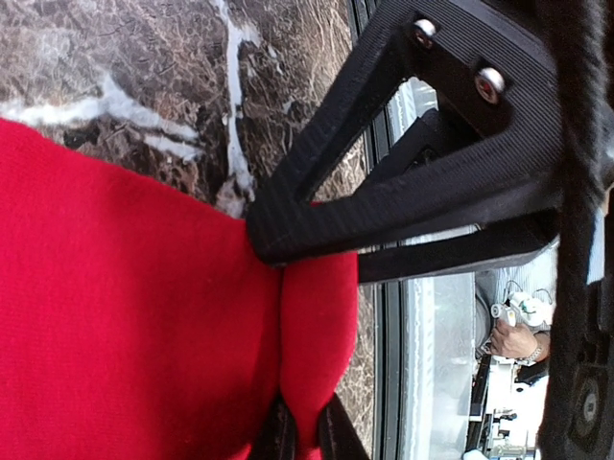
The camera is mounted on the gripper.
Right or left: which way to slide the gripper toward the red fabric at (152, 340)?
Left.

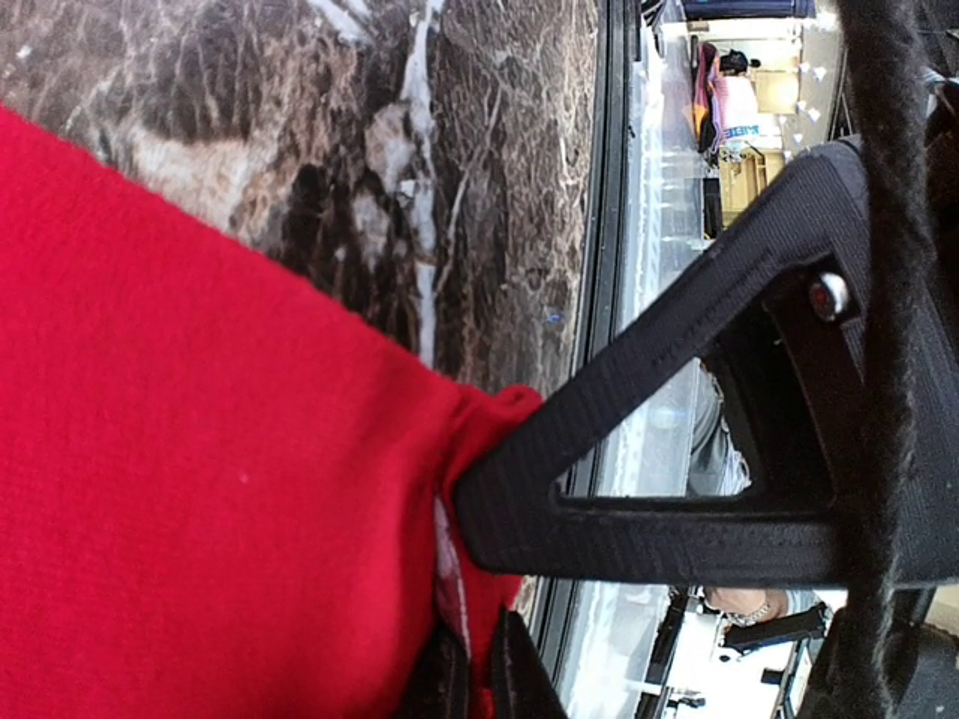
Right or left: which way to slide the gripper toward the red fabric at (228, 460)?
Left.

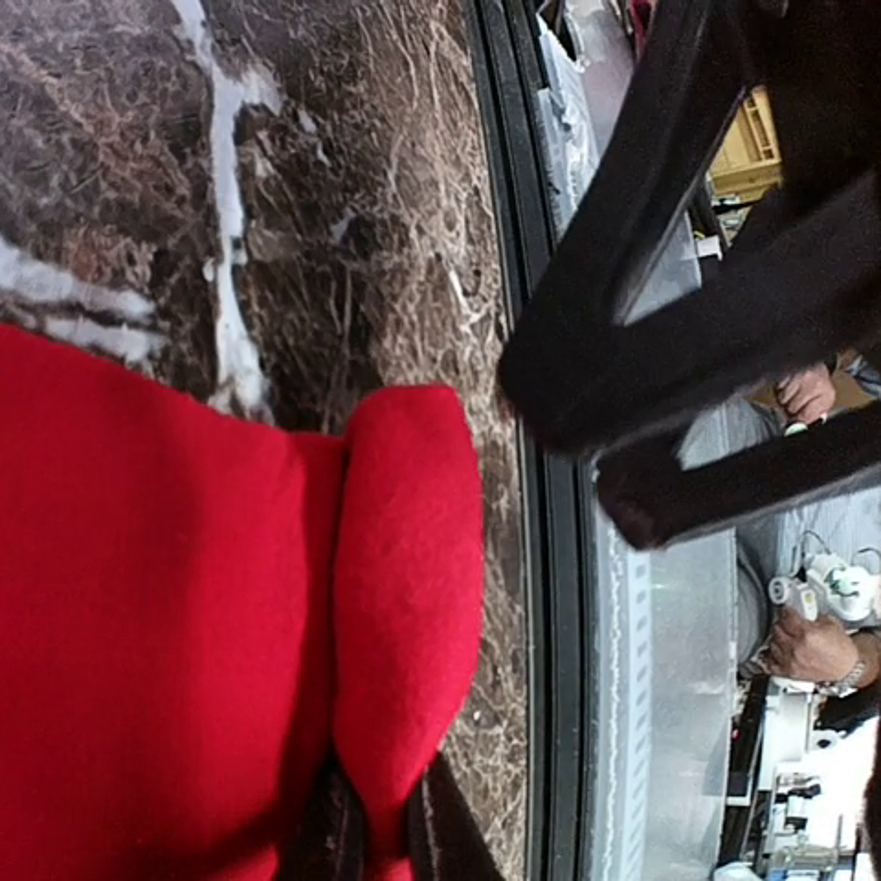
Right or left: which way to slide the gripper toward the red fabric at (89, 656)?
Left.

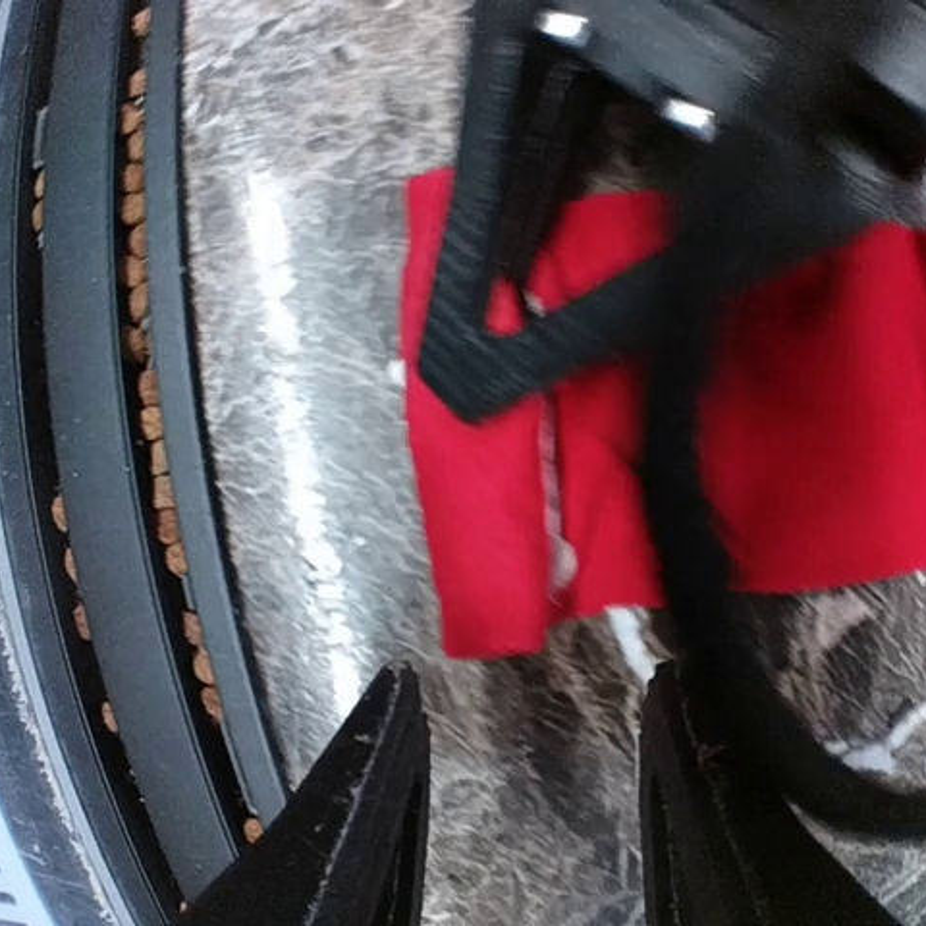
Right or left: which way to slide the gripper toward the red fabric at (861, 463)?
Right.

